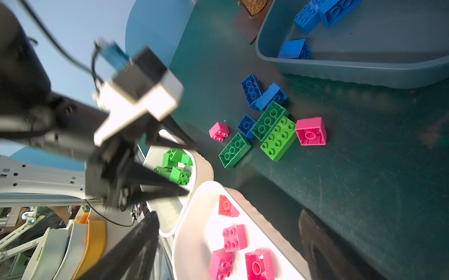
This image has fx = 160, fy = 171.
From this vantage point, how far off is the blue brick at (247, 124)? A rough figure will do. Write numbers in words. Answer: Thirty centimetres.
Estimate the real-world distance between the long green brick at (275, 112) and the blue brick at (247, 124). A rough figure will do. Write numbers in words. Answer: Six centimetres.
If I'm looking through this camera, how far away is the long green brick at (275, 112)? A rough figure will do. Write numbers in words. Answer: Twenty-seven centimetres.
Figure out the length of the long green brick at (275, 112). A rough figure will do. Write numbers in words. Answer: Six centimetres.
